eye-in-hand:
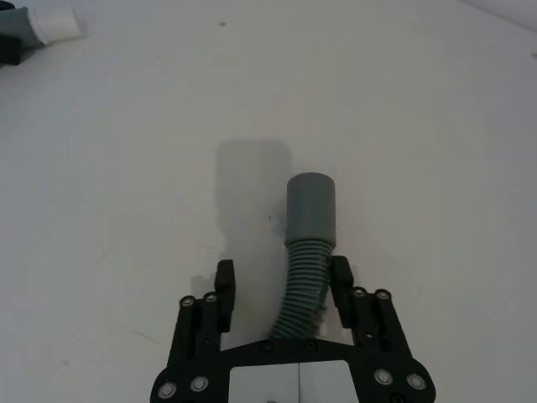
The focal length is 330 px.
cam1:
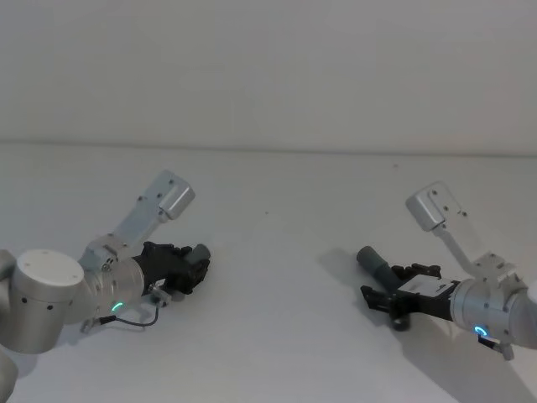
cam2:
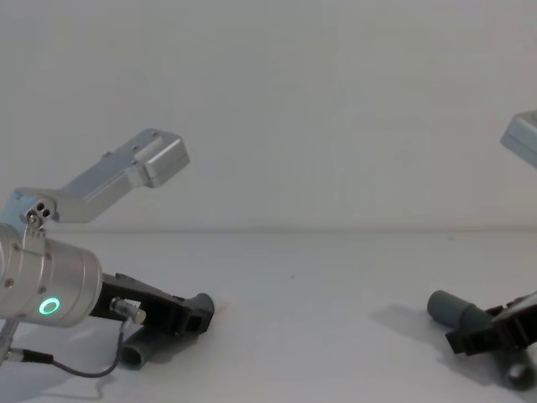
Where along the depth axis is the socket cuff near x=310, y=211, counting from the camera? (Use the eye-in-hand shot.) 0.168 m
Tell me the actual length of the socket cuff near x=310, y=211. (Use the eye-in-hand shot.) 0.036 m
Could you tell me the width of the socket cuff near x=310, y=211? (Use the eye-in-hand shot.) 0.024 m
